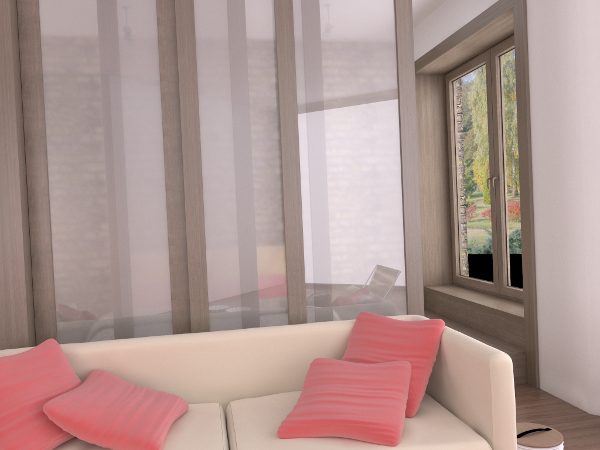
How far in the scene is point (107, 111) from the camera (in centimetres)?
279

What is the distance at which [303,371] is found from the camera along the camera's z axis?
265 cm

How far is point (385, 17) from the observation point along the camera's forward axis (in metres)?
2.98

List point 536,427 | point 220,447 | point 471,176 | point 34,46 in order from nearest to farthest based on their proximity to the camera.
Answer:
1. point 220,447
2. point 536,427
3. point 34,46
4. point 471,176

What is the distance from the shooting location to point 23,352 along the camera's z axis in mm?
2256

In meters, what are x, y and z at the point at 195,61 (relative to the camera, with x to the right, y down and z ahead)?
(-0.56, -0.89, 2.82)

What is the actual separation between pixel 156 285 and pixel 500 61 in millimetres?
3566

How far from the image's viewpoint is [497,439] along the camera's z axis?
6.57 ft

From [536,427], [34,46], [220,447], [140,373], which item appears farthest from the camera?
[34,46]

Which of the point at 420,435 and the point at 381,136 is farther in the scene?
the point at 381,136

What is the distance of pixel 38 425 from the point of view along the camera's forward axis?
2.00 metres

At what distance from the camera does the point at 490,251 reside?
4899 millimetres

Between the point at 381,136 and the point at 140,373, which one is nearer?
the point at 140,373

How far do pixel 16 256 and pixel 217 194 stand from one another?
1053mm

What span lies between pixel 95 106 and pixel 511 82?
134 inches

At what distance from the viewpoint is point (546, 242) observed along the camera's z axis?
141 inches

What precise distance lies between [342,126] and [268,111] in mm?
424

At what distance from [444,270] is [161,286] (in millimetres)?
3633

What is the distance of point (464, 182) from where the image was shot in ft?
17.4

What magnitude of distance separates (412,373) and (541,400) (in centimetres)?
171

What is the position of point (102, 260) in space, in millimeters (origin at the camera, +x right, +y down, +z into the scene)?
(-1065, 191, 2798)

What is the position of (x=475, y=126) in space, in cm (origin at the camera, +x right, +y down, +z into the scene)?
(171, -95, 505)

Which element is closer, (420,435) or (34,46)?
(420,435)
